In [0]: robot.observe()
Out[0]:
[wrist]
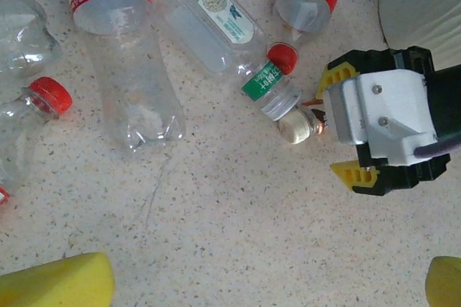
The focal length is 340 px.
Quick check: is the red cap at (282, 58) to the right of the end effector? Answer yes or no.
yes
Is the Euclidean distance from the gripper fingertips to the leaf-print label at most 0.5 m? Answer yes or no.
yes
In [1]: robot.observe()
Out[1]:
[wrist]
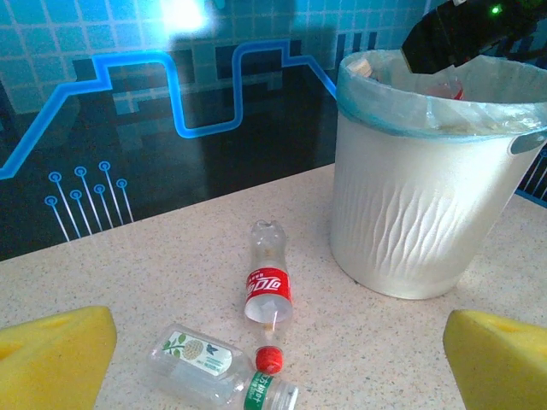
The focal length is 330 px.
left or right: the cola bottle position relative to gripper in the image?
left
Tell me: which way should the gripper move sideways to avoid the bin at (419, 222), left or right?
left
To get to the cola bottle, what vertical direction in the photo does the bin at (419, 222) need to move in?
down
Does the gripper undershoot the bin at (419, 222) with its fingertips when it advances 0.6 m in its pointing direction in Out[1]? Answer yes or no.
no
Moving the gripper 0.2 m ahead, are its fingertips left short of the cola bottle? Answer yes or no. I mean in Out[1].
yes
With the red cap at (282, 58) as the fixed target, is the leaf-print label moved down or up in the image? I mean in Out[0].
down
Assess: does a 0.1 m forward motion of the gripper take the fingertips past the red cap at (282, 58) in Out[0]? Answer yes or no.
no
